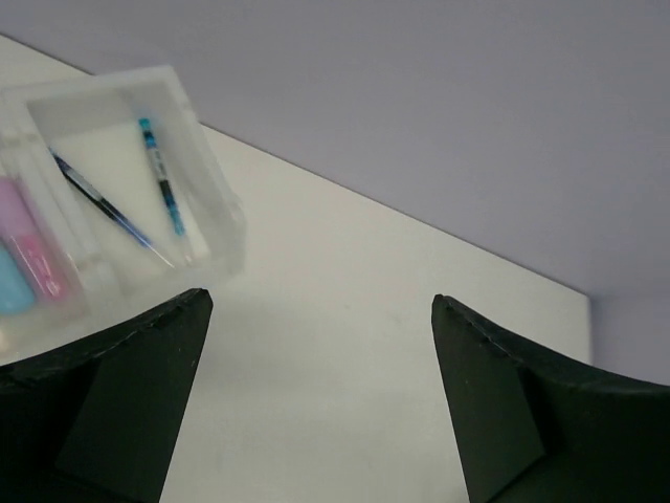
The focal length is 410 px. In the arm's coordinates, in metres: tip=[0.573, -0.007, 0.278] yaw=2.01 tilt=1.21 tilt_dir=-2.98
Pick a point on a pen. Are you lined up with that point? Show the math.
Pen: pixel (150, 140)
Where the gripper would land if lowered straight down: (155, 331)
Gap right in the picture ≈ -0.023 m
Gap up in the picture ≈ 0.171 m
Picture right, in the arm's axes = (cos(yaw), sin(yaw)) = (cos(2.01), sin(2.01)) = (-0.425, 0.905)
Picture up, in the arm's axes = (-sin(yaw), cos(yaw)) = (-0.905, -0.425)
Move = gap right × picture right + gap up × picture up = -0.023 × (-0.425, 0.905) + 0.171 × (-0.905, -0.425) = (-0.145, -0.093) m
New position = tip + move = (0.573, -0.007) + (-0.145, -0.093) = (0.428, -0.100) m
Distance to move = √((-0.145)² + (-0.093)²) = 0.172 m
Lined up (within 0.02 m)? 0.172 ≥ 0.02, so no
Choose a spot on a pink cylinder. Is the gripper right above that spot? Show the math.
Pink cylinder: pixel (26, 246)
Where the gripper would land if lowered straight down: (155, 331)
Gap right in the picture ≈ -0.101 m
Gap up in the picture ≈ 0.058 m
Picture right, in the arm's axes = (cos(yaw), sin(yaw)) = (cos(2.01), sin(2.01)) = (-0.425, 0.905)
Picture up, in the arm's axes = (-sin(yaw), cos(yaw)) = (-0.905, -0.425)
Move = gap right × picture right + gap up × picture up = -0.101 × (-0.425, 0.905) + 0.058 × (-0.905, -0.425) = (-0.010, -0.116) m
New position = tip + move = (0.573, -0.007) + (-0.010, -0.116) = (0.563, -0.123) m
Distance to move = √((-0.010)² + (-0.116)²) = 0.116 m
Lined up (within 0.02 m)? 0.116 ≥ 0.02, so no
